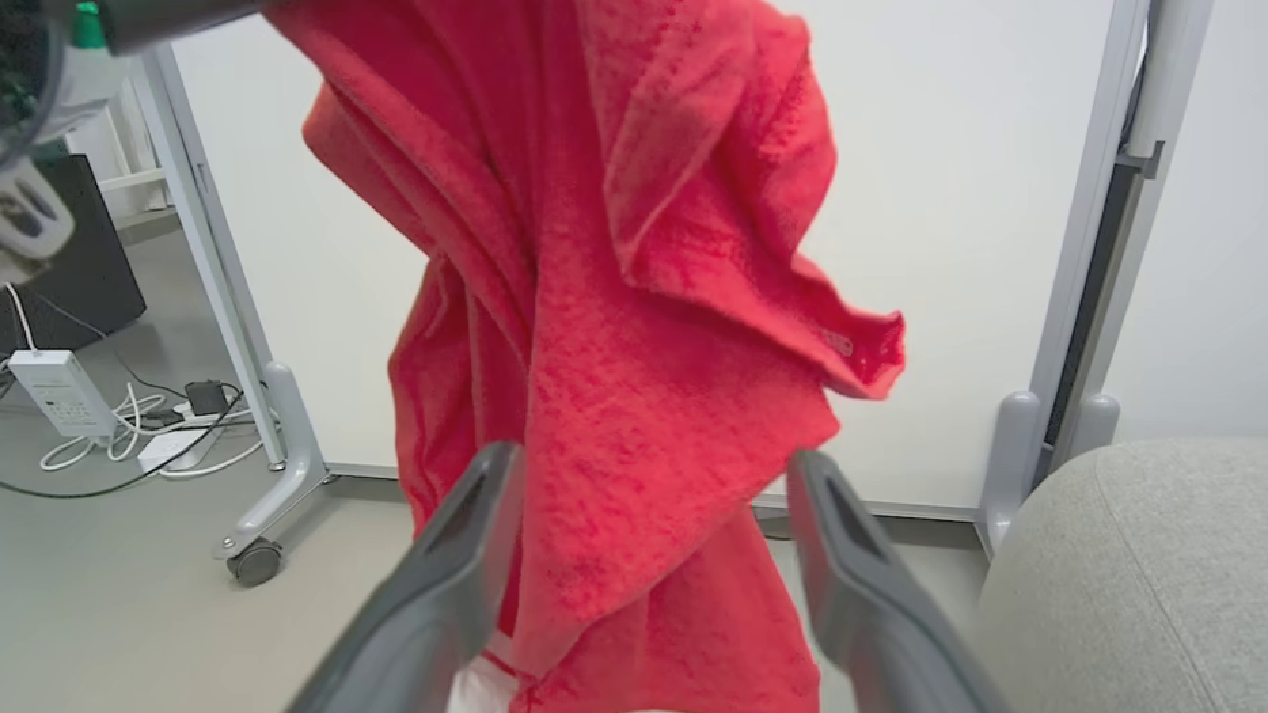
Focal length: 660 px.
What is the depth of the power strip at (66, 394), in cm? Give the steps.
Real size ≈ 19.0 cm
Opposite edges: (33, 350), (98, 437)
Apparent size = √((98 − 33)² + (437 − 350)²) = 109 px
Distance = focal length × real size / apparent size = 660 × 19.0 / 109 = 115.0 cm
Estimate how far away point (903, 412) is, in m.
0.763
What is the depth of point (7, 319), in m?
1.483
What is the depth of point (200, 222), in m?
0.813
